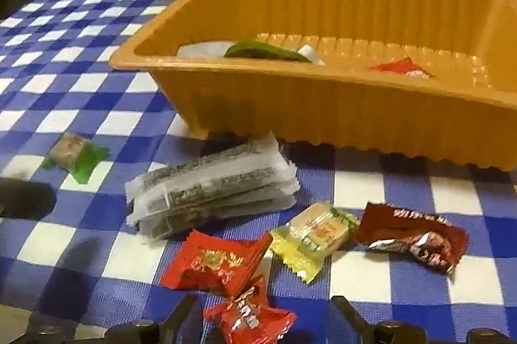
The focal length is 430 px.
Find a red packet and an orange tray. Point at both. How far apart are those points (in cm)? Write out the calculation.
Red packet: pixel (208, 262), depth ≈ 18.4 cm
Orange tray: pixel (294, 8), depth ≈ 35.7 cm
Offset across the image ≈ 20.9 cm
Depth offset = 35.7 − 18.4 = 17.3 cm
Distance = √(offset across the image² + depth offset²) = √(20.9² + 17.3²) = 27.1 cm
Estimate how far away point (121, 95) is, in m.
0.32
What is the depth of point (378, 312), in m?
0.17
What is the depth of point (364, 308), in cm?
17.7
